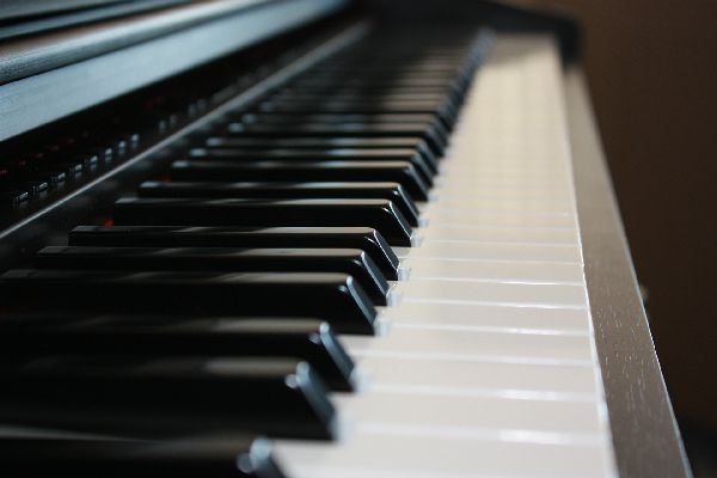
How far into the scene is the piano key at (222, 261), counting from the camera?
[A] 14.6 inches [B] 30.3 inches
[A] 14.6 inches
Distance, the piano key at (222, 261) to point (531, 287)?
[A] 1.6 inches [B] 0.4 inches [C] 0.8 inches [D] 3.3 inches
[D] 3.3 inches
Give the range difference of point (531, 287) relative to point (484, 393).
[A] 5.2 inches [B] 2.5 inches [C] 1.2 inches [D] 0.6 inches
[B] 2.5 inches
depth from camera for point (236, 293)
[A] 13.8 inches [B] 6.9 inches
[A] 13.8 inches
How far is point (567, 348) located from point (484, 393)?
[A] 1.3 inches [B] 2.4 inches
[A] 1.3 inches
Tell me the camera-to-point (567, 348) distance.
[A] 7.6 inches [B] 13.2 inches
[B] 13.2 inches
